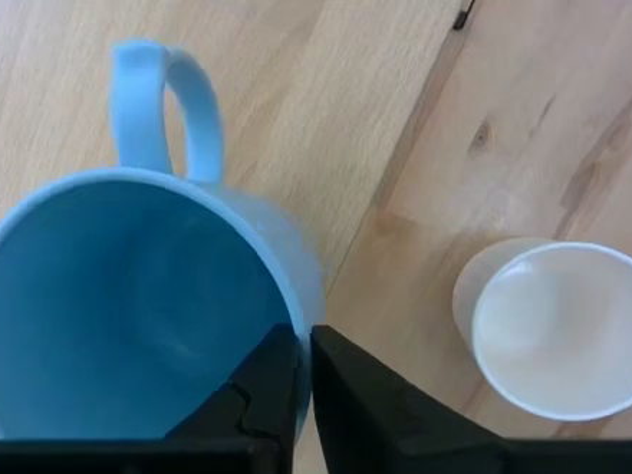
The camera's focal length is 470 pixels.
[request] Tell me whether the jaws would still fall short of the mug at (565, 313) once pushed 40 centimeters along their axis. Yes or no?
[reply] no
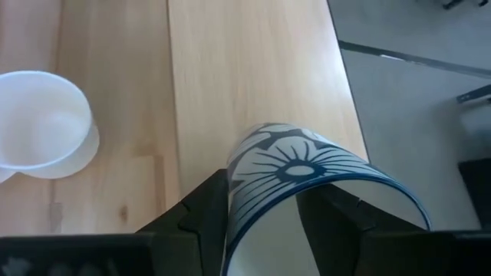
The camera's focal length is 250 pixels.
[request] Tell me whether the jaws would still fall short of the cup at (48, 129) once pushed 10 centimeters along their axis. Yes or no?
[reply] yes
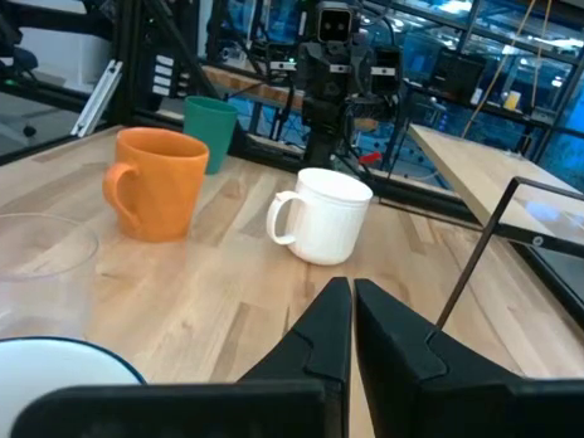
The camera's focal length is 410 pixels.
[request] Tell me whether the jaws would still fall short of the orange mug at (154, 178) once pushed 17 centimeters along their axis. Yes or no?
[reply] yes
